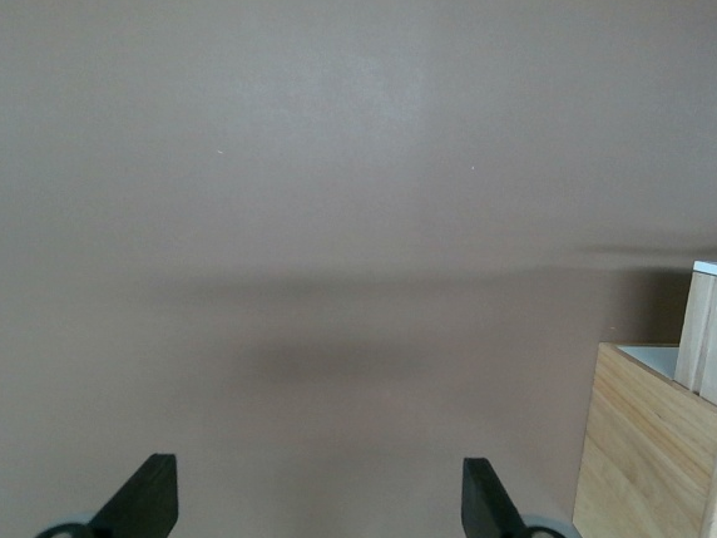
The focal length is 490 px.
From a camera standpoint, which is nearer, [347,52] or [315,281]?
[347,52]

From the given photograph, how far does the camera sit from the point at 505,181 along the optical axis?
549mm

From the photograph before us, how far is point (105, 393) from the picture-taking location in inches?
22.61

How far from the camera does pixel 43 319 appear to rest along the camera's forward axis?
21.69 inches

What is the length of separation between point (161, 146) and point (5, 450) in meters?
0.424

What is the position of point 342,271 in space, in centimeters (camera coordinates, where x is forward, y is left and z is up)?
(56.0, 1.8, -0.3)

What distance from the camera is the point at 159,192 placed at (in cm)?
52.9

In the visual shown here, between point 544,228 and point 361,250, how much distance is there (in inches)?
8.38

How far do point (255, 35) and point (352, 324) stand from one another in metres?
0.329

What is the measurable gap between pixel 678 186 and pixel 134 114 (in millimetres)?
611

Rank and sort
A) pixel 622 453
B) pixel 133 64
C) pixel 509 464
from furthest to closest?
pixel 509 464 → pixel 622 453 → pixel 133 64

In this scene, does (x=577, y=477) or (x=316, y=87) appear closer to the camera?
(x=316, y=87)

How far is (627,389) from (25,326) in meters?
0.688

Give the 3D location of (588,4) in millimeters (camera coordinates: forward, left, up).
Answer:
(516, -241, 277)

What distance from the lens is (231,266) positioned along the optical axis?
55.1cm

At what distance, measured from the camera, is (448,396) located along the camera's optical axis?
600 millimetres

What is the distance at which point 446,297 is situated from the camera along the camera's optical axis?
0.573 meters

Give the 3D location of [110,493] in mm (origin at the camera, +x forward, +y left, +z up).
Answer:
(600, 315, -285)

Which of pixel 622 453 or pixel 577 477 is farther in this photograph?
pixel 577 477

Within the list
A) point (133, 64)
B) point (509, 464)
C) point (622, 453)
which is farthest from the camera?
point (509, 464)

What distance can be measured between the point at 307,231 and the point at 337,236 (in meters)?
0.034

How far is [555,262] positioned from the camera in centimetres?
57.2

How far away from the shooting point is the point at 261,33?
0.503 m
